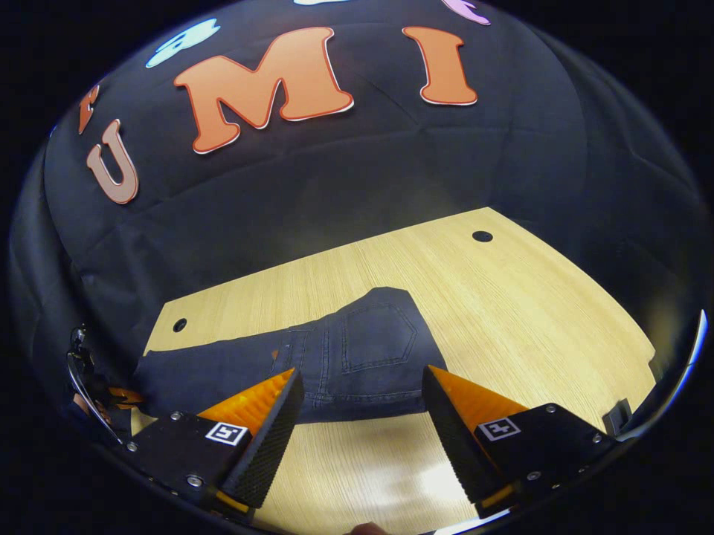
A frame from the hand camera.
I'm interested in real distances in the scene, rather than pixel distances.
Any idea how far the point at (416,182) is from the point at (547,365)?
about 0.519 metres
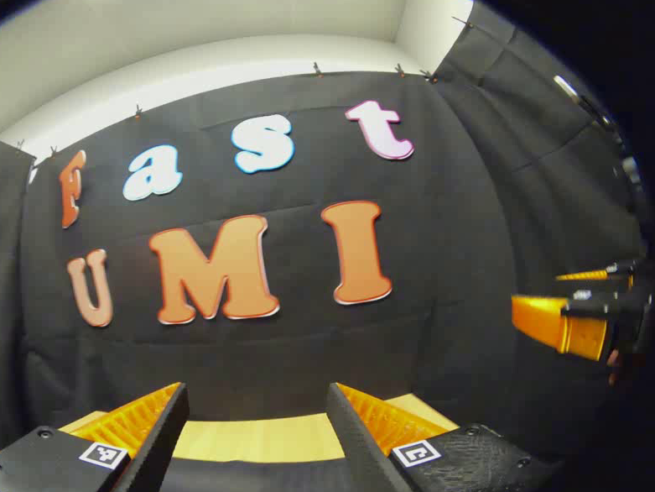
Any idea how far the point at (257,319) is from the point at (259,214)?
about 0.353 metres
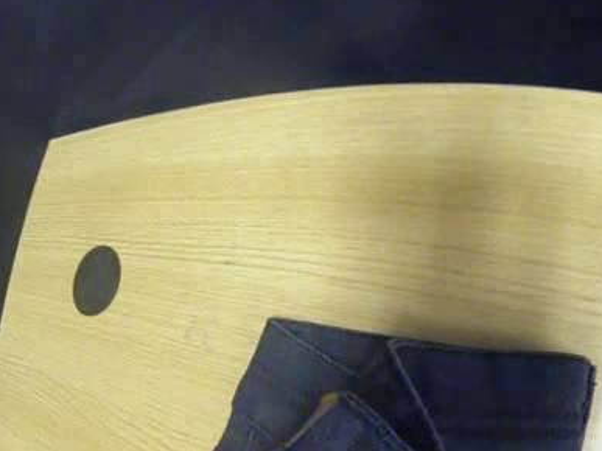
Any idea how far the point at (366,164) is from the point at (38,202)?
about 0.309 metres
